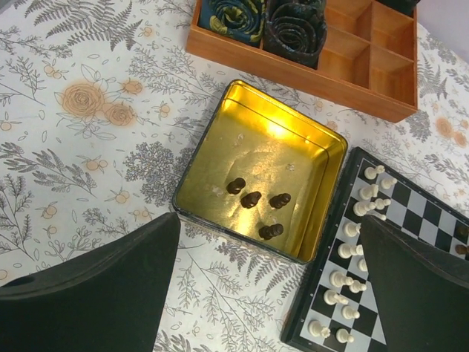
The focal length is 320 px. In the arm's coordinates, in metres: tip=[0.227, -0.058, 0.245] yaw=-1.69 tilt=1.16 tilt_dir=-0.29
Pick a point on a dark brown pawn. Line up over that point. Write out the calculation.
Dark brown pawn: pixel (280, 200)
Going straight down, the gripper lands at: (198, 247)
Gap right in the picture ≈ 0.088 m
Gap up in the picture ≈ 0.056 m
Picture right, in the arm's axes = (cos(yaw), sin(yaw)) = (cos(-1.69), sin(-1.69)) = (-0.119, -0.993)
Picture up, in the arm's axes = (-sin(yaw), cos(yaw)) = (0.993, -0.119)
Move = gap right × picture right + gap up × picture up = 0.088 × (-0.119, -0.993) + 0.056 × (0.993, -0.119) = (0.045, -0.094) m
Goal = tip + move = (0.227, -0.058) + (0.045, -0.094) = (0.272, -0.152) m
Length of the move = √(0.045² + (-0.094)²) = 0.104 m
Lined up to begin with (within 0.02 m)? 0.104 ≥ 0.02, so no
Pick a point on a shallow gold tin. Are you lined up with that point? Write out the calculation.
Shallow gold tin: pixel (264, 145)
Going straight down, the gripper lands at: (198, 247)
Gap right in the picture ≈ 0.077 m
Gap up in the picture ≈ 0.134 m
Picture right, in the arm's axes = (cos(yaw), sin(yaw)) = (cos(-1.69), sin(-1.69)) = (-0.119, -0.993)
Picture up, in the arm's axes = (-sin(yaw), cos(yaw)) = (0.993, -0.119)
Move = gap right × picture right + gap up × picture up = 0.077 × (-0.119, -0.993) + 0.134 × (0.993, -0.119) = (0.124, -0.092) m
Goal = tip + move = (0.227, -0.058) + (0.124, -0.092) = (0.351, -0.150) m
Length of the move = √(0.124² + (-0.092)²) = 0.154 m
Lined up (within 0.02 m)? 0.154 ≥ 0.02, so no
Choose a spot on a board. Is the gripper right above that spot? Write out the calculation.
Board: pixel (417, 213)
Going straight down, the gripper lands at: (198, 247)
Gap right in the picture ≈ 0.317 m
Gap up in the picture ≈ 0.056 m
Picture right, in the arm's axes = (cos(yaw), sin(yaw)) = (cos(-1.69), sin(-1.69)) = (-0.119, -0.993)
Picture up, in the arm's axes = (-sin(yaw), cos(yaw)) = (0.993, -0.119)
Move = gap right × picture right + gap up × picture up = 0.317 × (-0.119, -0.993) + 0.056 × (0.993, -0.119) = (0.018, -0.321) m
Goal = tip + move = (0.227, -0.058) + (0.018, -0.321) = (0.245, -0.379) m
Length of the move = √(0.018² + (-0.321)²) = 0.322 m
Lined up (within 0.02 m)? 0.322 ≥ 0.02, so no
